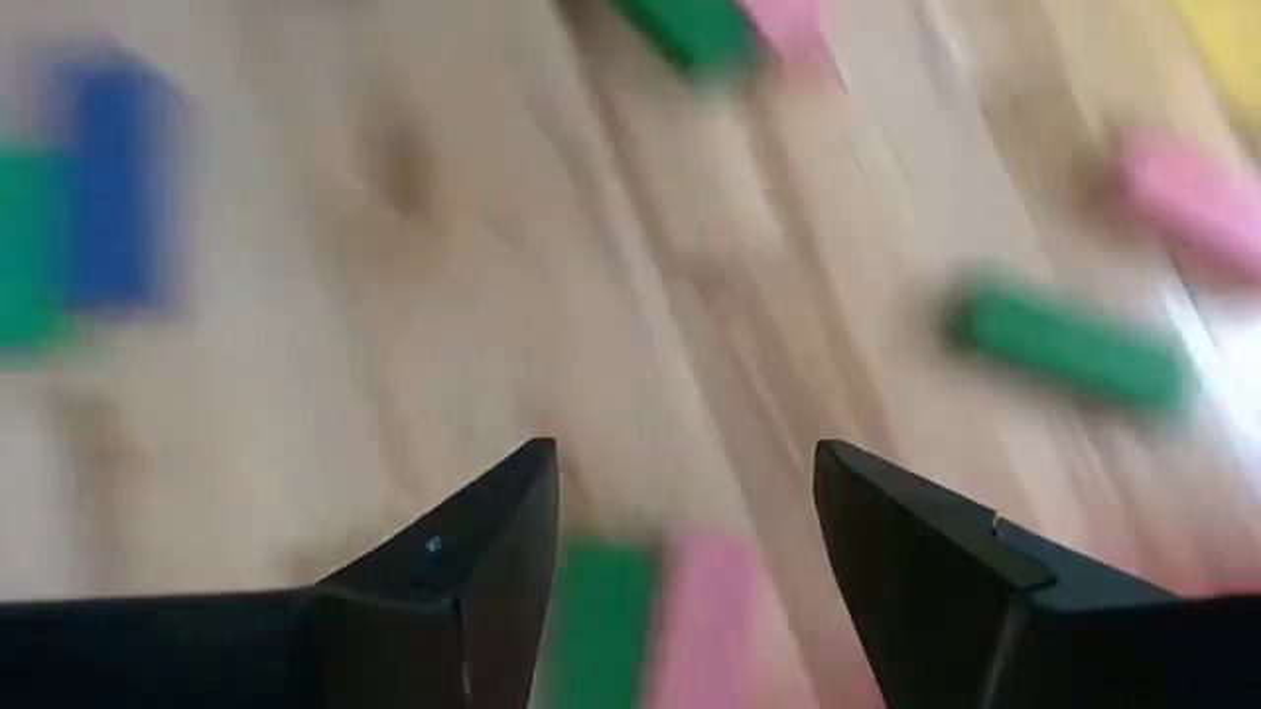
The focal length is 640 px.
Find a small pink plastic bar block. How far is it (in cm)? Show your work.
Position in the image: (1196, 197)
Opposite edges: (1178, 238), (1215, 162)
Span in the image = sqrt((1215 - 1178)^2 + (238 - 162)^2) = 85 px
Real span: about 2.9 cm
Depth = focal length * real span / span in the image = 640 * 2.9 / 85 = 21.8 cm
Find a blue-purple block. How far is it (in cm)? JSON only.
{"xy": [115, 101], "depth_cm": 18.3}
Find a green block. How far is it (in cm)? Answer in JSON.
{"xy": [1092, 353], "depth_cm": 19.7}
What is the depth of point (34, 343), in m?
0.18
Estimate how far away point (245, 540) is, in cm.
17.7
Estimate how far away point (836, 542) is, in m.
0.10
